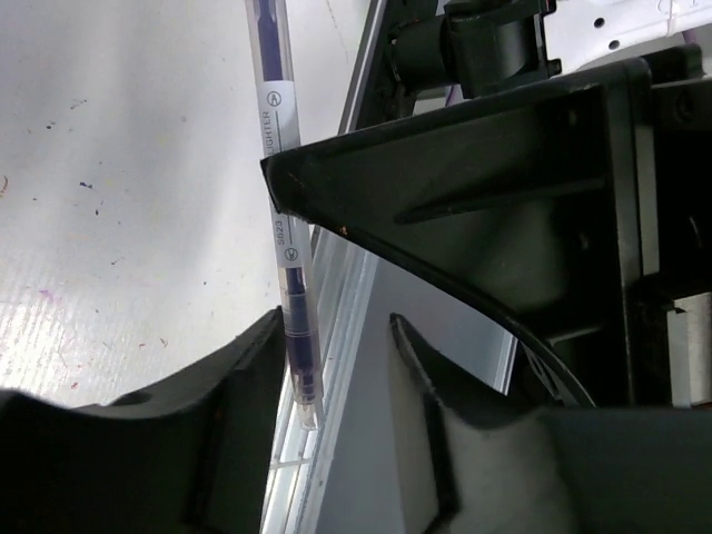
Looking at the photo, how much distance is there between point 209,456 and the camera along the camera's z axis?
0.07 m

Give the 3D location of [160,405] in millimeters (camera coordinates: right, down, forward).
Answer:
(-31, 22, 70)

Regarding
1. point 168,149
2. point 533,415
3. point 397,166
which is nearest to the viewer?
point 533,415

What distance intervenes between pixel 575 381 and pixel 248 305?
266mm

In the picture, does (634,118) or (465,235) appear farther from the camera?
(465,235)

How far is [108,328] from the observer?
0.26 m

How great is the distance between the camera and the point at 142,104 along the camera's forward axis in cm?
26.1

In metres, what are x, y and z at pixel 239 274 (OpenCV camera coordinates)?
(-0.087, 0.003, 0.330)

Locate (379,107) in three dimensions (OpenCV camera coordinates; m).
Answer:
(0.024, -0.156, 0.417)

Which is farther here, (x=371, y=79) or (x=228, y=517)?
(x=371, y=79)

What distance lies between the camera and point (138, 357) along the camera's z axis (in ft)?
0.91

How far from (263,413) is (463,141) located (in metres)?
0.08

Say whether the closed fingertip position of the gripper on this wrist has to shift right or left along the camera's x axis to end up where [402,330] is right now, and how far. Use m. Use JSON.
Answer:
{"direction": "right", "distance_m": 0.019}

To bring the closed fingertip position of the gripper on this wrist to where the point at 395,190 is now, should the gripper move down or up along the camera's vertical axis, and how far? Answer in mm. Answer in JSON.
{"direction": "up", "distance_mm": 37}

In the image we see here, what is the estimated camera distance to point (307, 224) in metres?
0.12

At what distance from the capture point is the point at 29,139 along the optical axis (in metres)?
0.22

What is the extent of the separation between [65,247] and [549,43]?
361 mm

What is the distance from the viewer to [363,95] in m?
0.40

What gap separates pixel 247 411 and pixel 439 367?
0.04 meters

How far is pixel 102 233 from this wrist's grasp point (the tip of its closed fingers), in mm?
179

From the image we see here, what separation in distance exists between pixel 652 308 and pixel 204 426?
9.7cm

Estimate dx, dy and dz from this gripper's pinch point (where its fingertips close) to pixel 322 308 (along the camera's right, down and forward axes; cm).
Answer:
(-2.4, 1.8, 25.3)

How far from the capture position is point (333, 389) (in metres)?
0.43

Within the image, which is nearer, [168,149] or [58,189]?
[58,189]

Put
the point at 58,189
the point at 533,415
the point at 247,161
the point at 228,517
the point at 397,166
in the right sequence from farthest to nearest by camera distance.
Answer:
1. the point at 247,161
2. the point at 58,189
3. the point at 397,166
4. the point at 228,517
5. the point at 533,415

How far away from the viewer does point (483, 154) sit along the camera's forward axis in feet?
0.34

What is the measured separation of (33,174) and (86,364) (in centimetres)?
11.0
